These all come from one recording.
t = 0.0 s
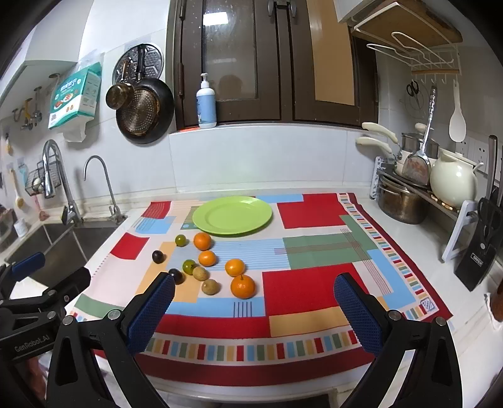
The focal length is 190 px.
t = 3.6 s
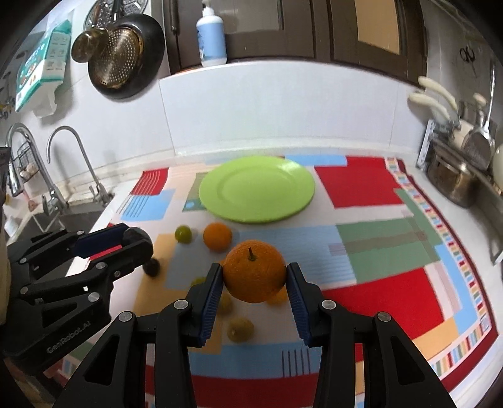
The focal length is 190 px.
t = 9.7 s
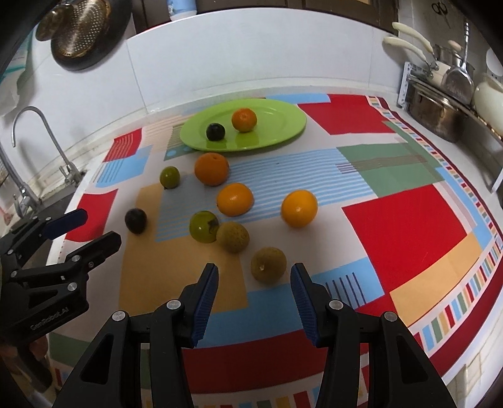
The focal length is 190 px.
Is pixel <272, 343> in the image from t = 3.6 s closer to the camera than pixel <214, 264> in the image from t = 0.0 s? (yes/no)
yes
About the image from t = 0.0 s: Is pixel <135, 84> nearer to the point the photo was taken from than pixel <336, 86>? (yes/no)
yes
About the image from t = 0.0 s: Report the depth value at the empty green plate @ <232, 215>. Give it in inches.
21.5 inches
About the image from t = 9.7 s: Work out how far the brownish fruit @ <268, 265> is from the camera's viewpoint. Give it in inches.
5.2 inches
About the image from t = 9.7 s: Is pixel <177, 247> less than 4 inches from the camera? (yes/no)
no
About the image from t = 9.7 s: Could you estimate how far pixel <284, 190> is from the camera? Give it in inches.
8.2 inches
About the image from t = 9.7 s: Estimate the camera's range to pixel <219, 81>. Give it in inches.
13.5 inches
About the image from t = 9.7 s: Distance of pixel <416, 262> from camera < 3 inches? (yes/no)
no
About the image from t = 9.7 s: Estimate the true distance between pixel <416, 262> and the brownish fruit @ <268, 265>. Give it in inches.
5.9 inches
